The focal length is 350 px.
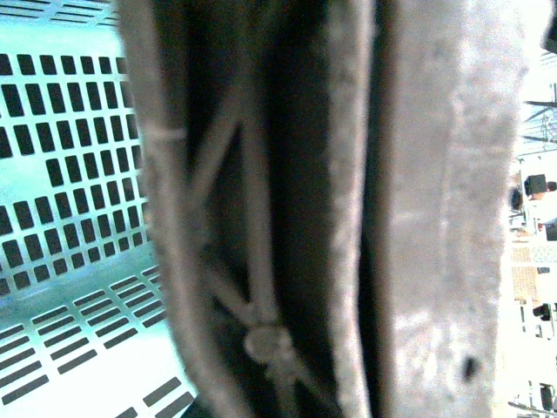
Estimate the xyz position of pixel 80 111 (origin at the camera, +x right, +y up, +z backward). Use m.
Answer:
(-0.146, 0.076, -0.255)

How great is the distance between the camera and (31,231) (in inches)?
9.82

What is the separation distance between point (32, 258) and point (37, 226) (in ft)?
0.08

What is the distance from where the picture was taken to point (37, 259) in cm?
25.5

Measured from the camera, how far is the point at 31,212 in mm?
247

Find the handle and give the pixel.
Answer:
(260, 210)

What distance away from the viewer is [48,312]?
0.25m

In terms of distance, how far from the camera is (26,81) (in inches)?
8.95

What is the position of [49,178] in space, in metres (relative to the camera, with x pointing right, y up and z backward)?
(-0.167, 0.025, -0.251)

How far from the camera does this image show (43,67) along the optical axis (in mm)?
231

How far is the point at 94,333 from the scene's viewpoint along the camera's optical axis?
0.784 feet

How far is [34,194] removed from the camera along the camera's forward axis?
246 mm

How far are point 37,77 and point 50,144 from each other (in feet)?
0.15
